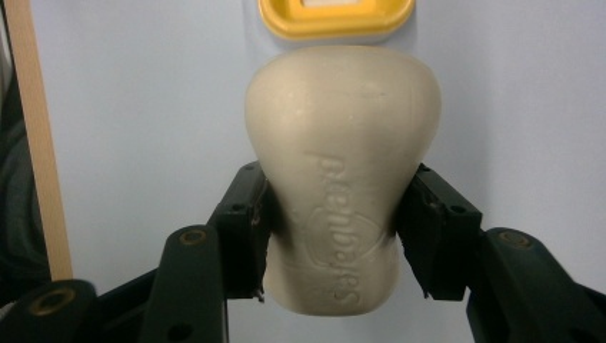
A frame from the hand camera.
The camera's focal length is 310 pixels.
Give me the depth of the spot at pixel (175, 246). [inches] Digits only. 2.5
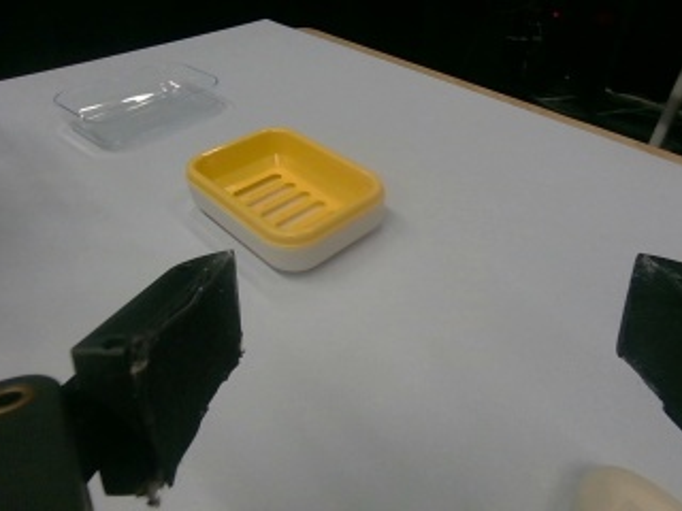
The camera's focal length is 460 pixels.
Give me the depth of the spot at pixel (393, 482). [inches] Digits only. 8.0
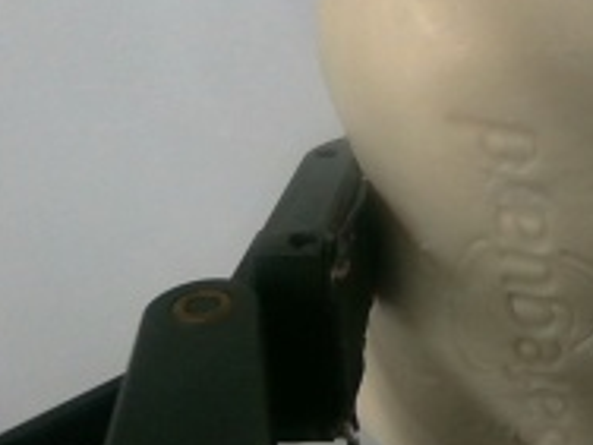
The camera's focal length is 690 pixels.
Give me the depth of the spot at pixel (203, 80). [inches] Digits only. 6.4
